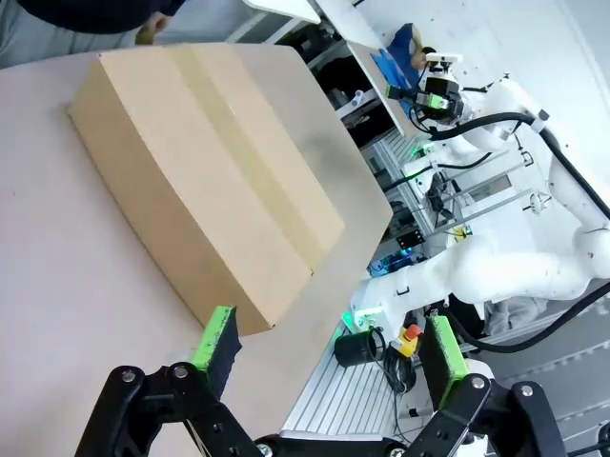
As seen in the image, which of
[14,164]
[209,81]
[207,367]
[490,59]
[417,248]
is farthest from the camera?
[490,59]

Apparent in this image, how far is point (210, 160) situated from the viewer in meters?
0.369

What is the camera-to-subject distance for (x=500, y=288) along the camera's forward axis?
658 mm

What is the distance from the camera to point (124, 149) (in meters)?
0.324

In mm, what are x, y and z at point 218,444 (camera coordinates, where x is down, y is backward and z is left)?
(50, -69, 20)

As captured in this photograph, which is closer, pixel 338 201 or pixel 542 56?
pixel 338 201

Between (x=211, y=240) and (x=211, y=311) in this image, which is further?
(x=211, y=311)

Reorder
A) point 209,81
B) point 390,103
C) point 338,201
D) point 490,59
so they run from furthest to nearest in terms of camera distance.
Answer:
point 490,59, point 390,103, point 338,201, point 209,81

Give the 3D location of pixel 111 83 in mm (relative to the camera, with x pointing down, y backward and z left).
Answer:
(-154, -293, 199)

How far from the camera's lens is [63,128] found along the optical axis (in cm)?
33.7

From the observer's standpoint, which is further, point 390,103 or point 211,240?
point 390,103

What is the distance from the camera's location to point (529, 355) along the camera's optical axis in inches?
90.50

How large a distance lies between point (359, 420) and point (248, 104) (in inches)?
29.70

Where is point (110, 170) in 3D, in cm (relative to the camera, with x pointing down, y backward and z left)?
(-7.2, -35.0, 22.5)

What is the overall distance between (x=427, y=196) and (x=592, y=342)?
1.883 metres

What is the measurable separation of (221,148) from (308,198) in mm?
148

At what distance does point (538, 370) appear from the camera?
2256 millimetres

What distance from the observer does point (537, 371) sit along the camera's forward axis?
226.3cm

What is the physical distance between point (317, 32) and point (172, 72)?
275.9cm

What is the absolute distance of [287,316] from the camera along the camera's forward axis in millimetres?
525

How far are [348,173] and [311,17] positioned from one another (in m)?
0.831

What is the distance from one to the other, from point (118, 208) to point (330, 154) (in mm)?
579

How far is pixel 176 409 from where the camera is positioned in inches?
3.54
